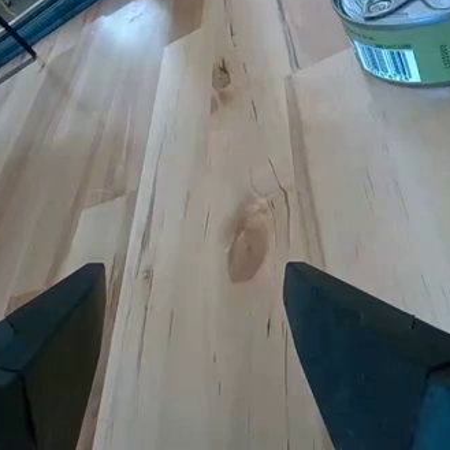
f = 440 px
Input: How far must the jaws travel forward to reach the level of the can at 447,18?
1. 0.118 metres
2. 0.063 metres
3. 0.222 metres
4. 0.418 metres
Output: 2
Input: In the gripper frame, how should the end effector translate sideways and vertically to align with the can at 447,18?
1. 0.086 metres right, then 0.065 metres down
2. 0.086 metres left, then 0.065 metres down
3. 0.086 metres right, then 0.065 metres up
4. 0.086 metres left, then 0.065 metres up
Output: 3
